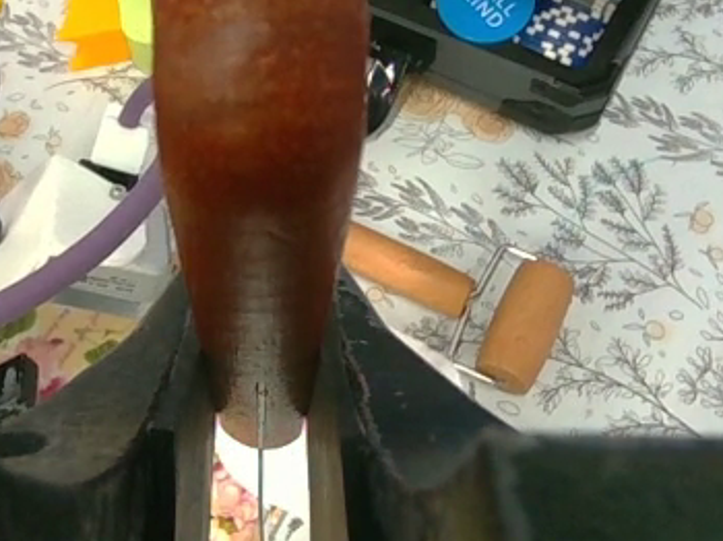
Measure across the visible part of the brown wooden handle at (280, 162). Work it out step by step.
Actual span ≈ 1.5 cm
Opposite edges: (160, 162), (358, 162)
Apparent span = 358 − 160 = 198 px
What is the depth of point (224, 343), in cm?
9.4
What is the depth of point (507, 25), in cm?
45.6
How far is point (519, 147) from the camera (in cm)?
48.7
